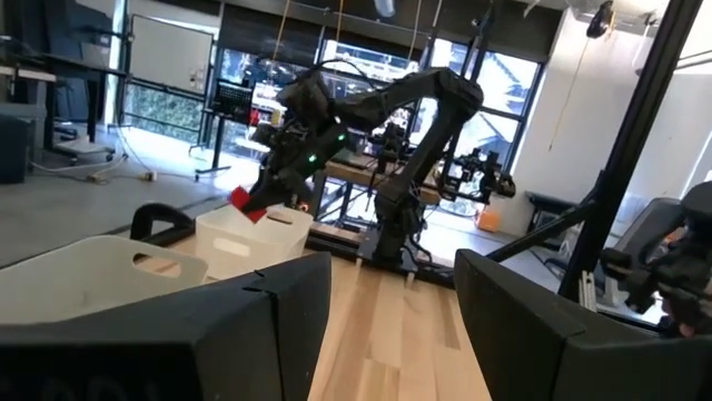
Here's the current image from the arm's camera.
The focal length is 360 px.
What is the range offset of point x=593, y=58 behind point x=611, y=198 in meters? Seen from the camera, point x=593, y=58 lies further off than point x=611, y=198 by about 3.50m.
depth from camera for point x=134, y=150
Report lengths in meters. Seen from the camera, point x=134, y=150 lies at a depth of 4.13m.
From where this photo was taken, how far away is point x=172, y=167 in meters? From the viewpoint of this photo, point x=172, y=167 is 4.02m away.
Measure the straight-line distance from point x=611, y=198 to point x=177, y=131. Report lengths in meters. Between point x=611, y=198 and point x=177, y=131, the distance is 4.80m.
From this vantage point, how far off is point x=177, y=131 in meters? By my estimate, point x=177, y=131 is 4.49m from the camera.
